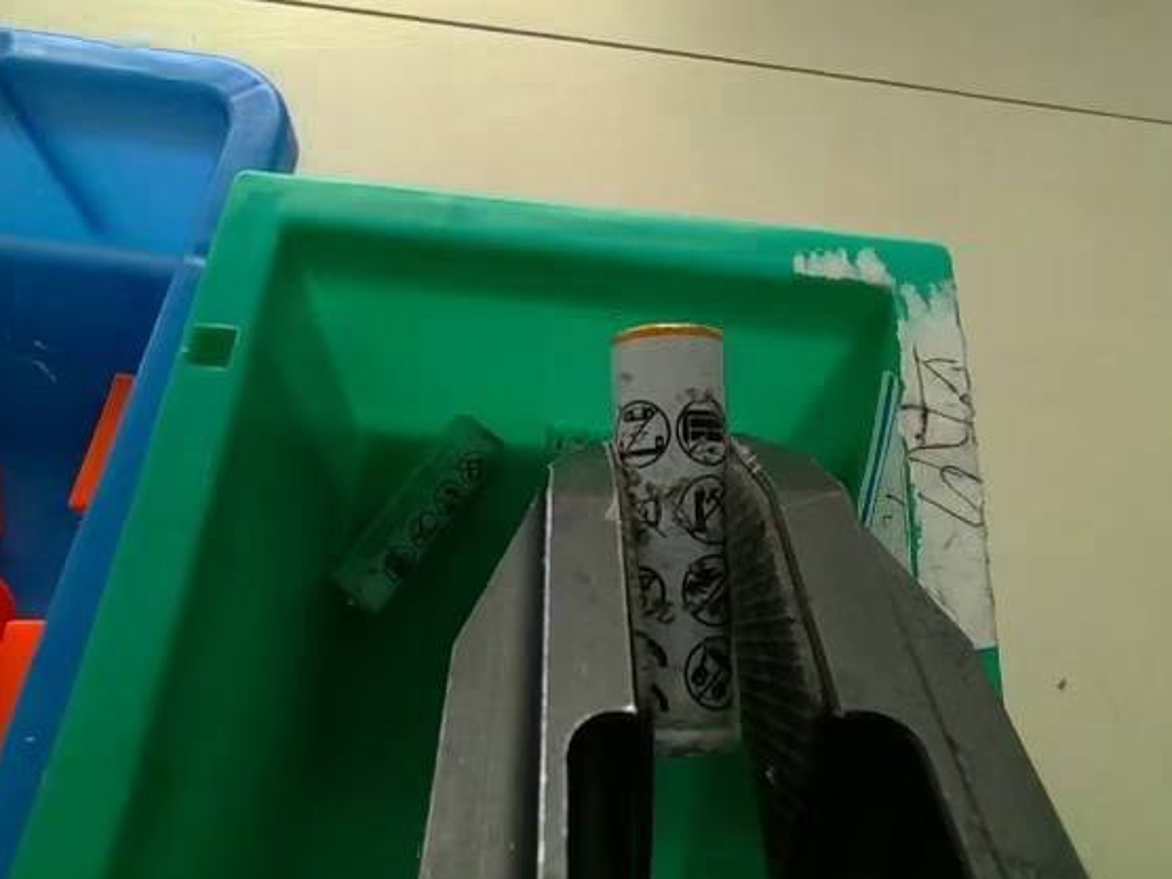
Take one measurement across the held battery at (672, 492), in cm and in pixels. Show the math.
Actual span ≈ 4.6 cm
Opposite edges: (667, 325), (681, 752)
Span in the image = √((681 − 667)² + (752 − 325)²) = 427 px
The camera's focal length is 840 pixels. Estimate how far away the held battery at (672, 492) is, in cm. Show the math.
Distance = focal length × actual span ÷ span in the image = 840 × 4.6 ÷ 427 = 9.0 cm
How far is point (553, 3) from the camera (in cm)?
27.9
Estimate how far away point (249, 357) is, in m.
0.124
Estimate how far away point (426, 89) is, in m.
0.256
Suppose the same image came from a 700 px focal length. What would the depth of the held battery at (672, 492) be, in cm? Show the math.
Distance = focal length × actual span ÷ span in the image = 700 × 4.6 ÷ 427 = 7.5 cm
